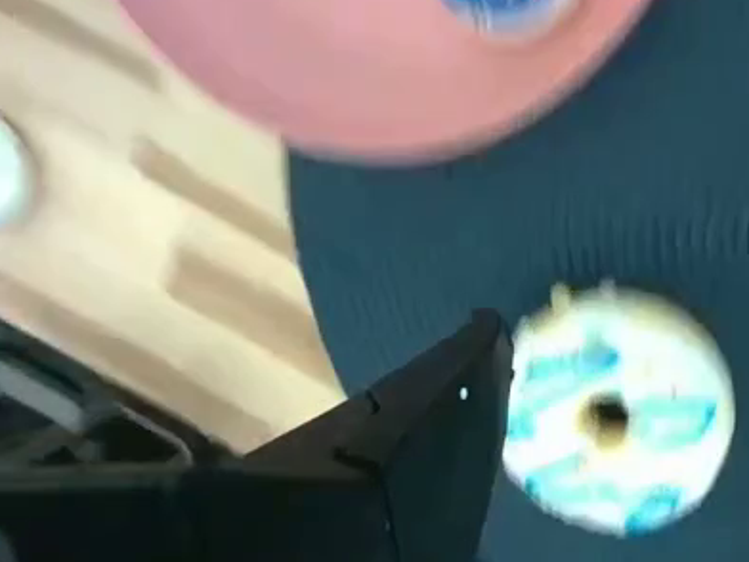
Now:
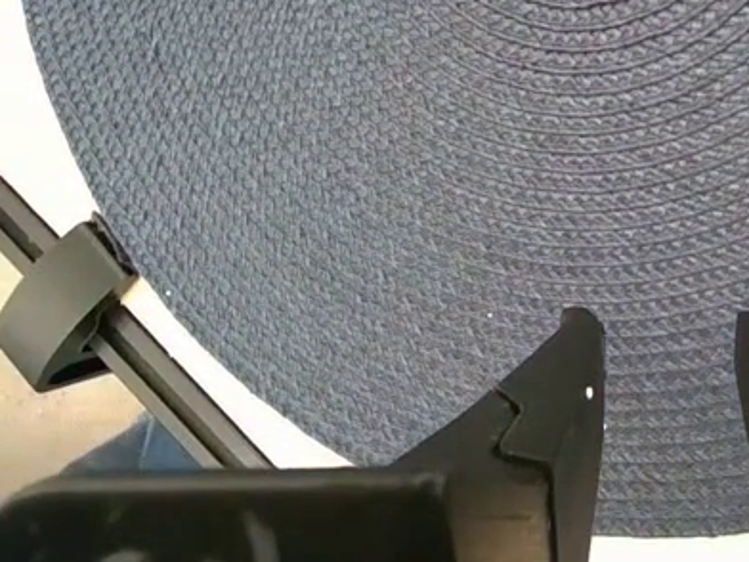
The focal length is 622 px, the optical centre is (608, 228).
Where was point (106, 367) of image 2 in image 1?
out of view
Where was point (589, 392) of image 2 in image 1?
on the gripper
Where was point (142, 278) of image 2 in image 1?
out of view
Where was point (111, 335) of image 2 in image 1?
out of view
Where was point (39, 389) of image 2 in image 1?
out of view
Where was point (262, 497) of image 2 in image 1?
on the gripper
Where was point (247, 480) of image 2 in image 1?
on the gripper
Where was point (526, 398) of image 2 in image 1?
on the gripper
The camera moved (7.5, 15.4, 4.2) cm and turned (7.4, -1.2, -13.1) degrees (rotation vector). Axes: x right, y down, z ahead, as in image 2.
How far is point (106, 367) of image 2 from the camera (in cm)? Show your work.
Same point in image 1: out of view, so can't triangulate
Estimated depth ≈ 21.4 cm
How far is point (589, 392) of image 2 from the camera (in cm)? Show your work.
Same point in image 1: it moves with the camera, so can't triangulate
Estimated depth ≈ 8.1 cm
